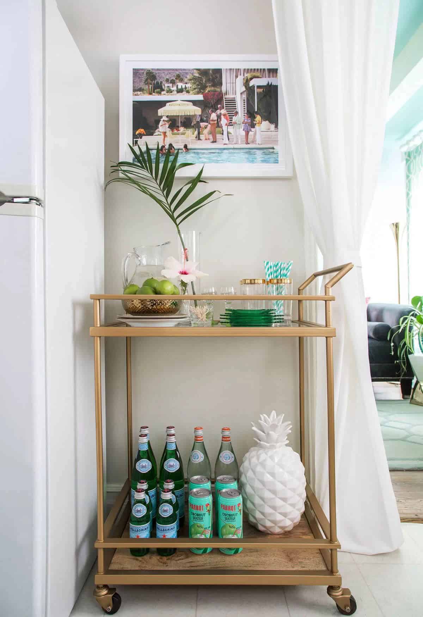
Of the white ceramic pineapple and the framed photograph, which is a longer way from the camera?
I think the framed photograph.
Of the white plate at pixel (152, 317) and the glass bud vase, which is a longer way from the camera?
I think the glass bud vase.
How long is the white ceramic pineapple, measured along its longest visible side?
1 ft, roughly.
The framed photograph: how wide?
Just about 2 ft.
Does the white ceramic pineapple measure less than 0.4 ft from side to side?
nope
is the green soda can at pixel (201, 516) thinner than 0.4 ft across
yep
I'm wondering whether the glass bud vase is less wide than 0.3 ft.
yep
